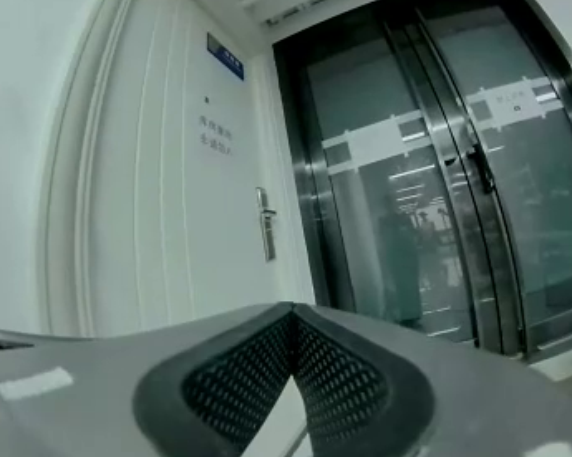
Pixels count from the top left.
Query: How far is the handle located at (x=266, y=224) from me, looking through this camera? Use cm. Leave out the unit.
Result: 110.8
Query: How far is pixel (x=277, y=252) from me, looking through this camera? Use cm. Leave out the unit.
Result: 115.2
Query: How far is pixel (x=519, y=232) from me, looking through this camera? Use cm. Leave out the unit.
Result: 97.8
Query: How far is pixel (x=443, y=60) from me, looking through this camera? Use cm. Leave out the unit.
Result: 107.1
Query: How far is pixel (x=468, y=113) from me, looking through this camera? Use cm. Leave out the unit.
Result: 105.3
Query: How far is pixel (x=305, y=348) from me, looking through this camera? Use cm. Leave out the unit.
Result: 10.3
